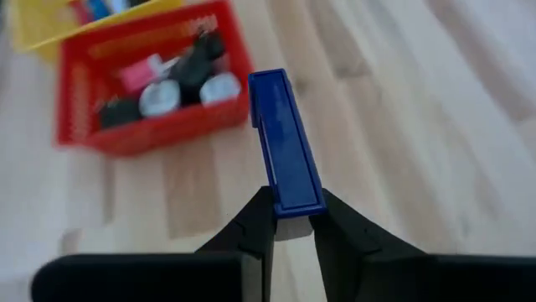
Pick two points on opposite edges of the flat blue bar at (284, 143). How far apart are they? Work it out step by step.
Actual size ≈ 1.5 cm
Opposite edges: (262, 149), (306, 138)
Apparent size = √((306 − 262)² + (149 − 138)²) = 45 px
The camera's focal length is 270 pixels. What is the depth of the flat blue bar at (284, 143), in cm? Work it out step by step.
Depth = focal length × actual size ÷ apparent size = 270 × 1.5 ÷ 45 = 9.0 cm
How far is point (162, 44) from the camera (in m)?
0.262
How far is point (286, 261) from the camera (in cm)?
20.4
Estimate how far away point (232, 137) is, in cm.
25.0
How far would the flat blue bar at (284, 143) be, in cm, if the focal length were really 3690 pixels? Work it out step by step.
Depth = focal length × actual size ÷ apparent size = 3690 × 1.5 ÷ 45 = 123.0 cm
